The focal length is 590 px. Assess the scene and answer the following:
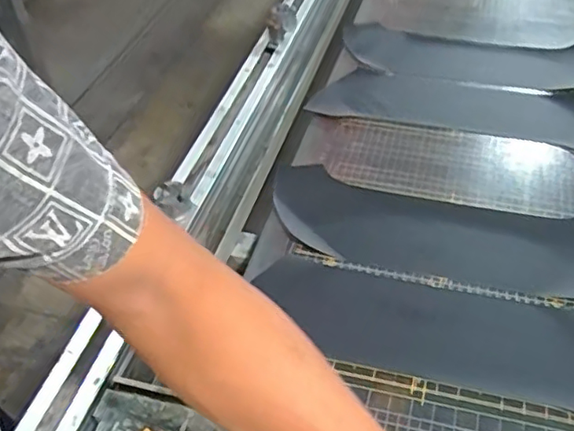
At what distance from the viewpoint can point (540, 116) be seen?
81.8 cm

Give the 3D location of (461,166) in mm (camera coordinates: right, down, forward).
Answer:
(228, -64, 756)

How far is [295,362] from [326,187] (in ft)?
1.352

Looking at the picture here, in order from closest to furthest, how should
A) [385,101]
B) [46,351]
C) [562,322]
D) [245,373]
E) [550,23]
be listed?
[245,373]
[562,322]
[385,101]
[550,23]
[46,351]

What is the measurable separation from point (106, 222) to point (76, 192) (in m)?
0.021

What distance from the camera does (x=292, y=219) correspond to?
68.9cm

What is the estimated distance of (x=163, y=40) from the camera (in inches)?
83.69

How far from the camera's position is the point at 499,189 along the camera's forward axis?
0.711 m

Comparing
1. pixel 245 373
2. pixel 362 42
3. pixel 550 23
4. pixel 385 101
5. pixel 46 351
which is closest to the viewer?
pixel 245 373

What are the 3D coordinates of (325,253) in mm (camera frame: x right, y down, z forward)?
(44, 43, 656)

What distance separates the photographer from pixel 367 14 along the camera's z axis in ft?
3.367

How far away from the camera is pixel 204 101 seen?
81.01 inches

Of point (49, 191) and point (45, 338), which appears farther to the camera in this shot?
point (45, 338)

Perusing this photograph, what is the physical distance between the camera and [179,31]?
6.946 ft

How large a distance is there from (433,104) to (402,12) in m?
0.224

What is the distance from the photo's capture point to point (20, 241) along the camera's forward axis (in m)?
0.268

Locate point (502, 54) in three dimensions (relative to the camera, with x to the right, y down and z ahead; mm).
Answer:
(347, -259, 940)

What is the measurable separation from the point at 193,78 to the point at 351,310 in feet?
5.273

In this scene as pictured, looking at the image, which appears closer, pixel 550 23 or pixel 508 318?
pixel 508 318

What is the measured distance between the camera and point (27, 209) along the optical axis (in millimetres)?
263

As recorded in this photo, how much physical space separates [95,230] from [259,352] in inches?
4.32

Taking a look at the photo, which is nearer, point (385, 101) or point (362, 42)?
point (385, 101)

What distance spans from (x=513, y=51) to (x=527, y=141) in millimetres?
224
